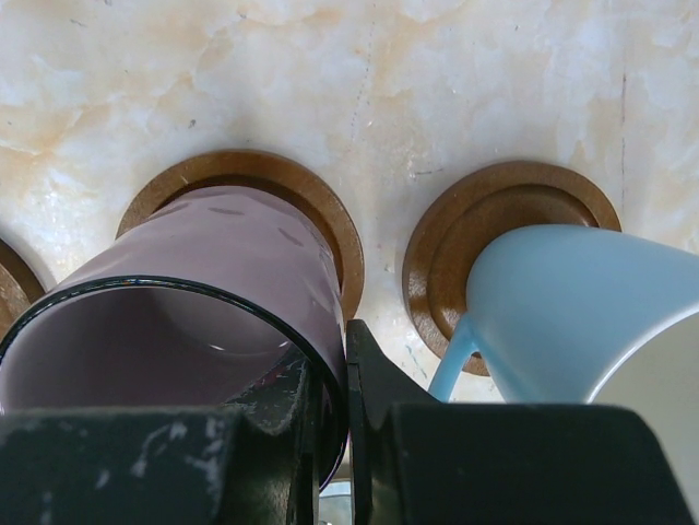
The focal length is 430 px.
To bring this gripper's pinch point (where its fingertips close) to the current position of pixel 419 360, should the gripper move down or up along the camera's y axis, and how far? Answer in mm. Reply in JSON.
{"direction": "down", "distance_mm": 30}

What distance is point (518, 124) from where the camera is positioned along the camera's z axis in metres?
0.193

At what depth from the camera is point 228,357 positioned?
0.169 m

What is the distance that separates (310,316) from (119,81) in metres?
0.133

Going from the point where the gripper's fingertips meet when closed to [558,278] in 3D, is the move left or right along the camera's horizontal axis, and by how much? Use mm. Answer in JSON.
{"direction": "right", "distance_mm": 72}

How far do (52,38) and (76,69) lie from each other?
12mm

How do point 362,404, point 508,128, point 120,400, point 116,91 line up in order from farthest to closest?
point 508,128, point 116,91, point 120,400, point 362,404

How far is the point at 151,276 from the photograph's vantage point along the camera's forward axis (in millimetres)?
89

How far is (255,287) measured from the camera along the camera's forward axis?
0.324ft

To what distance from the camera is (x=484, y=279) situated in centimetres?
18.2

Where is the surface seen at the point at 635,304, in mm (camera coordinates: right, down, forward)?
(74, 10, 110)

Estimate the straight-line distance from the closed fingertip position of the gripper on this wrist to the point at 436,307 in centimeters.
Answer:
7.4

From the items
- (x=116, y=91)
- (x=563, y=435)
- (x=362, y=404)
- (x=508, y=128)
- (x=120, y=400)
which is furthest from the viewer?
(x=508, y=128)

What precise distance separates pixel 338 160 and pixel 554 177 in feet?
0.321

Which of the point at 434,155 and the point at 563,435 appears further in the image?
the point at 434,155

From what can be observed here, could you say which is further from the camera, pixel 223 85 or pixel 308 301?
pixel 223 85

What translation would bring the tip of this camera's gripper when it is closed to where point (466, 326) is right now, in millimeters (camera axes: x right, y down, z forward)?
(56, 7, 41)

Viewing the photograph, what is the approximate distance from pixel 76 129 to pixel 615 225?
0.243 metres

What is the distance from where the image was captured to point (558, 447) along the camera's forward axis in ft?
0.106

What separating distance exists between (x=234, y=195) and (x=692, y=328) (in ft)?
0.567

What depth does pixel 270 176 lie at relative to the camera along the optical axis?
178 mm

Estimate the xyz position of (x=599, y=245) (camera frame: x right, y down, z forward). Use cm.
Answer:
(8.5, -0.7, 14.4)

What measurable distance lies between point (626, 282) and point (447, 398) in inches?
3.58

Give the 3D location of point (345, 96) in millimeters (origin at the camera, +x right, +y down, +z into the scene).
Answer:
(-2, -71, 180)

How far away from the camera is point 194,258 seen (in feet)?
0.324

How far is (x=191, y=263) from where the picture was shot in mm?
97

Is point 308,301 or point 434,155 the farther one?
point 434,155
